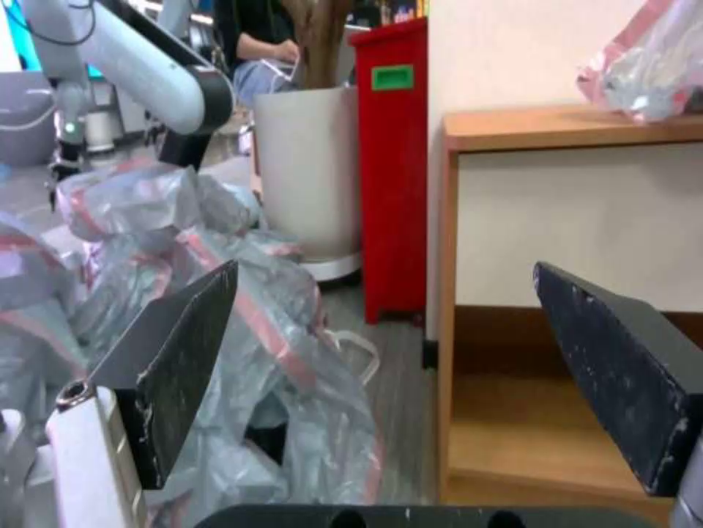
deeper of the point at column 349, row 385 and the point at column 392, row 169 - The point at column 392, row 169
camera-to-point at column 80, row 122 distance - 109.3 cm
the point at column 299, row 220 depth (from camera) - 109.7 cm
the point at column 299, row 220 → the point at column 139, row 268 length - 47.3 cm
the point at column 392, row 169–the point at column 218, row 466 distance - 65.3 cm
the point at column 342, row 196 camera range - 109.1 cm
the point at column 218, row 466 z distance from camera - 45.1 cm
the point at column 349, row 385 ↔ the point at column 80, row 122 distance - 105.5 cm
